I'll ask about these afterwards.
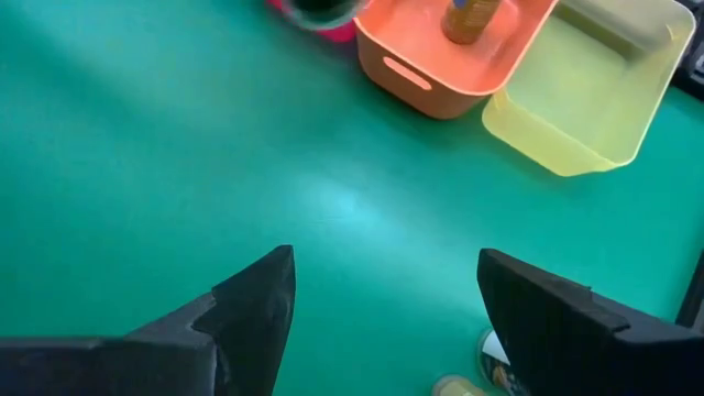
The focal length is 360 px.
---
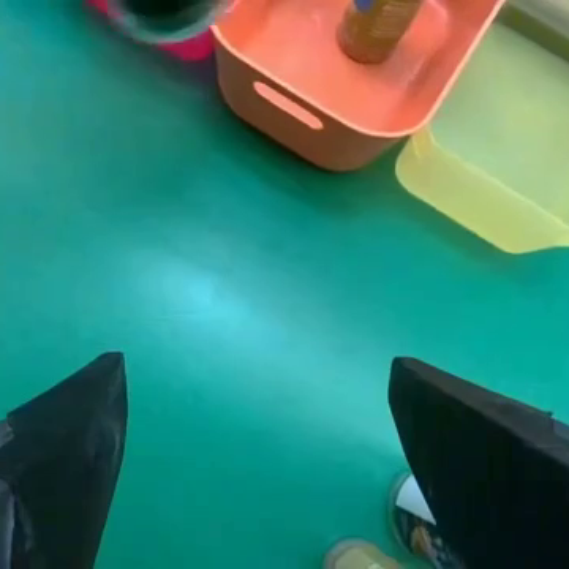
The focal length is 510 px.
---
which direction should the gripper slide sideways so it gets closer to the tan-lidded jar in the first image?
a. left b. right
b. right

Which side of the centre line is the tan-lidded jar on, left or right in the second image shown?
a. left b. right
b. right

